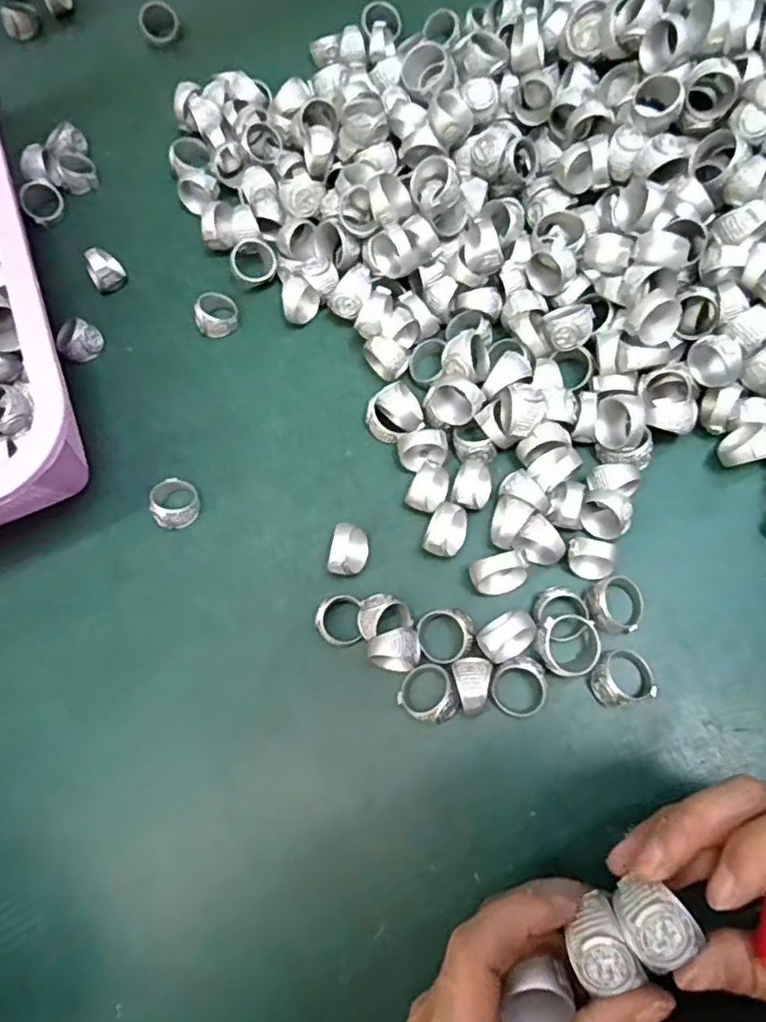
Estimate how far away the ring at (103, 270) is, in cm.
38.2
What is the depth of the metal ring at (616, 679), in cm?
28.3
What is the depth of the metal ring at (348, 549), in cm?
31.0
